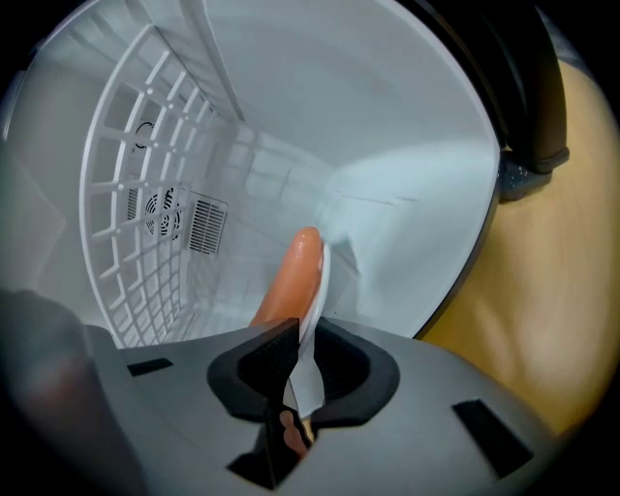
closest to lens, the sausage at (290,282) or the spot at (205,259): The sausage at (290,282)
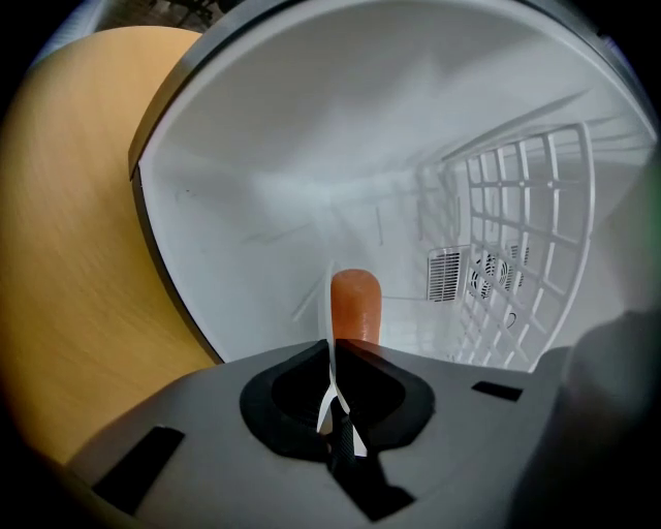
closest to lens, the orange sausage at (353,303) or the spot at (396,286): The orange sausage at (353,303)
